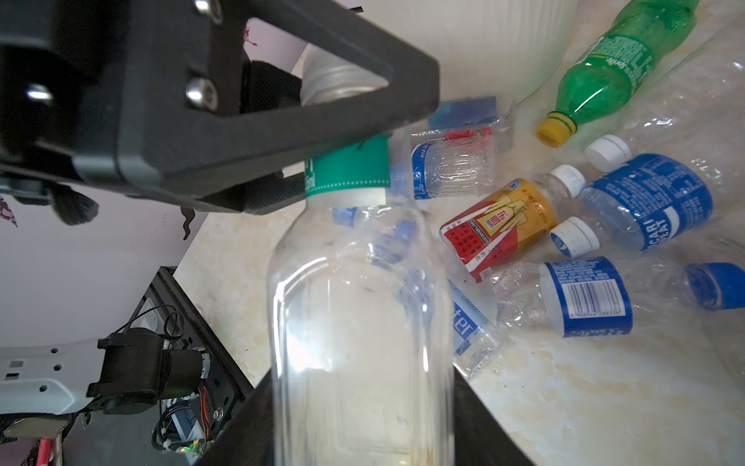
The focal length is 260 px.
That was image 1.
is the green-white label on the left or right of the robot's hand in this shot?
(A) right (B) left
A

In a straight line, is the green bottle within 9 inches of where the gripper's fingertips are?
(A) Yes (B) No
B

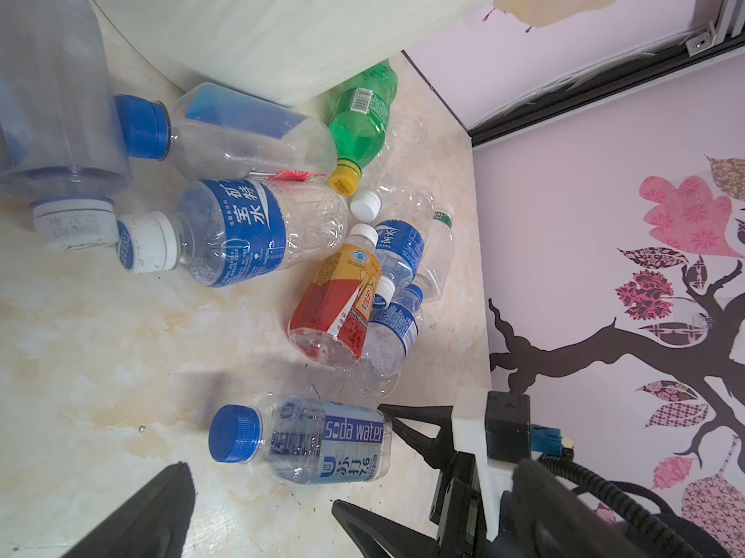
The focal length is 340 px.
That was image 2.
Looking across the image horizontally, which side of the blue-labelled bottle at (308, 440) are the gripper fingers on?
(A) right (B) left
A

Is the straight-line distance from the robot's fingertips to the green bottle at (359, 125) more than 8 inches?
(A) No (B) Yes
B

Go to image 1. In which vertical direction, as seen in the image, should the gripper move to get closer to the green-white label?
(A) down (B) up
B

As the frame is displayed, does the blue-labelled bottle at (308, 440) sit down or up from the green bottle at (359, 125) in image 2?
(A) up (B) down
B

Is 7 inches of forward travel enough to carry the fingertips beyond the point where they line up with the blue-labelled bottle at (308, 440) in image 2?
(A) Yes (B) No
A

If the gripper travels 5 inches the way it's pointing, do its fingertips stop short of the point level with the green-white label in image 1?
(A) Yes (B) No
A

